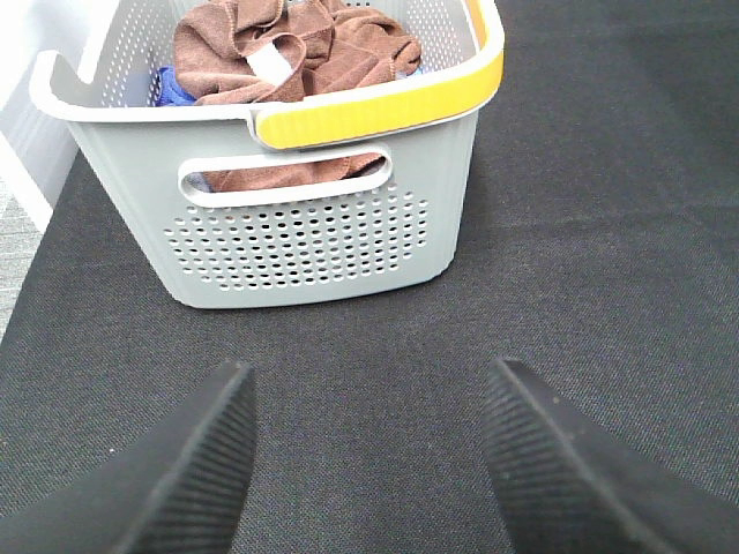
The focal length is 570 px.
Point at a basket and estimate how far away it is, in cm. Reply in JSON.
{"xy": [371, 233], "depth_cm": 38.4}
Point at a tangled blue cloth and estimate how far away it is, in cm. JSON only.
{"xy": [173, 95], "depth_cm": 49.0}
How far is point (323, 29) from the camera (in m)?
0.535
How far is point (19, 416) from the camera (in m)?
0.389
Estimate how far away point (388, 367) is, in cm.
40.0
